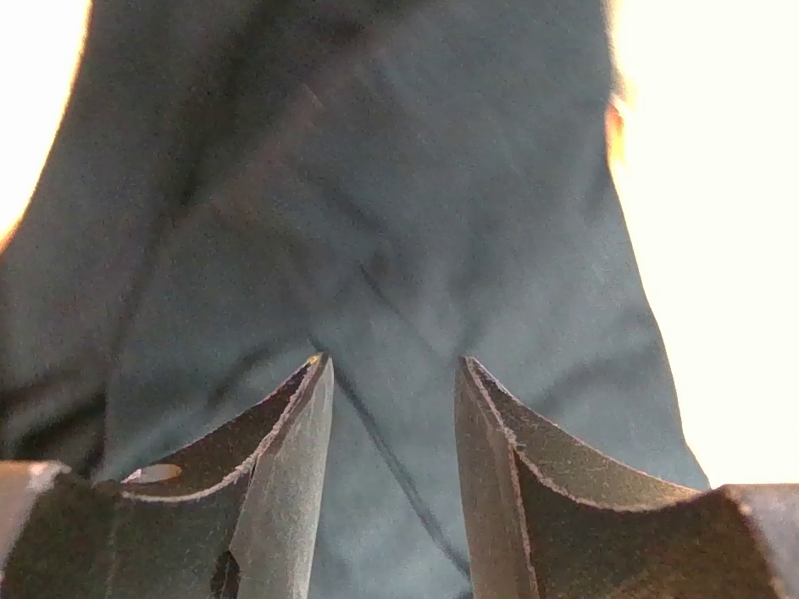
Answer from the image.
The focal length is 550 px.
Question: What's the approach distance from the fingertips to the black t-shirt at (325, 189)? No need to be exact. Say it as you would aloud.
Answer: thirty-eight millimetres

Question: Does the black t-shirt appear on the left or right relative to the tool tip?
Answer: left

